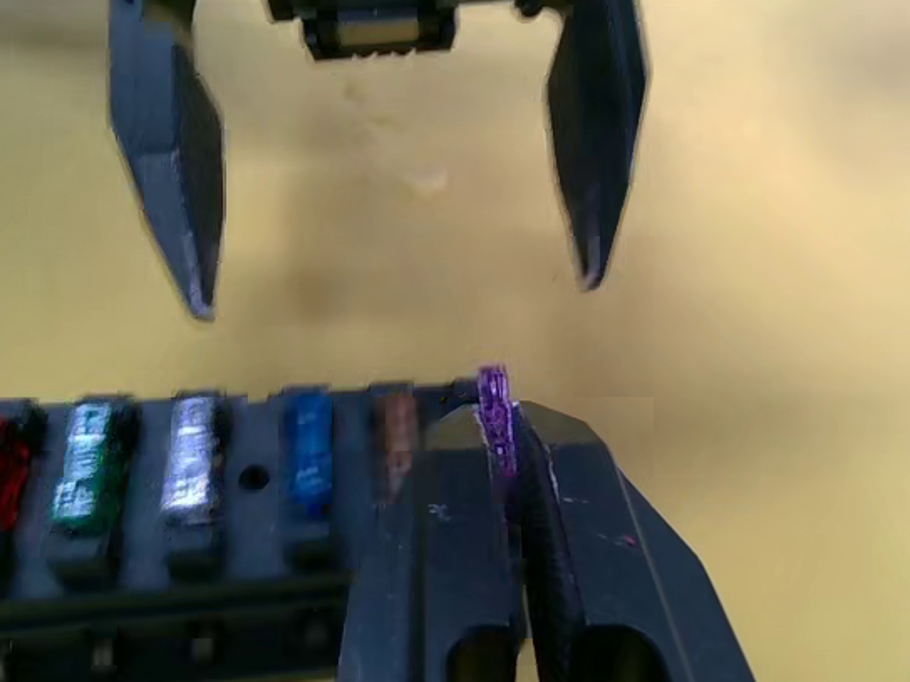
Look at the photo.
distance camera the blue fuse at [310, 413]
Reply in plain English. In camera coordinates, the blue fuse at [310, 413] has a depth of 111 mm.
How big is the green fuse at [87, 503] along its longest side? Reply in plain English. Along its longest axis, the green fuse at [87, 503] measures 22 mm.
